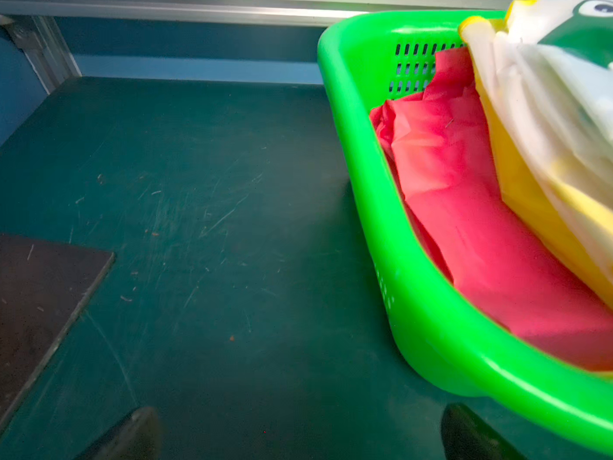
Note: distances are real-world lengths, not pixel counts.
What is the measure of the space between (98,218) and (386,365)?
226mm

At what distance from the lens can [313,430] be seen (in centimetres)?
14.3

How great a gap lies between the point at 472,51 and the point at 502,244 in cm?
11.6

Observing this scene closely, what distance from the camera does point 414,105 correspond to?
23.1 cm

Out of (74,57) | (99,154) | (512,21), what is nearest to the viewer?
(512,21)

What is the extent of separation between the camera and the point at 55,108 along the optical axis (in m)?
0.306

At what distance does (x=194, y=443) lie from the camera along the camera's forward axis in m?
0.139

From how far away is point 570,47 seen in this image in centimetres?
16.7

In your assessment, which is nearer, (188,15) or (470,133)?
(470,133)

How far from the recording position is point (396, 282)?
8.1 centimetres

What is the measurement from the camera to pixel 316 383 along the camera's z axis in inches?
6.12

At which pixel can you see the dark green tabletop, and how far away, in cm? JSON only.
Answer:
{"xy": [183, 232], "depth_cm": 21.7}

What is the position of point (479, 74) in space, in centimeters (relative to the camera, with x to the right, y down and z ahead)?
(10.7, -9.0, 18.1)

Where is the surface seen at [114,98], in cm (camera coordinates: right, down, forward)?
(-21.3, -13.7, 32.2)

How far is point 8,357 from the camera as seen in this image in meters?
0.157

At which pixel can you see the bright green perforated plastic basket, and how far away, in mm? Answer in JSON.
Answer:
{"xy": [368, 177], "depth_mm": 106}

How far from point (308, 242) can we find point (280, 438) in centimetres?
11.3

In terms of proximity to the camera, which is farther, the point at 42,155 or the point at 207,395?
the point at 42,155

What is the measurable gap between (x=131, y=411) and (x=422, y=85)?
0.286 metres
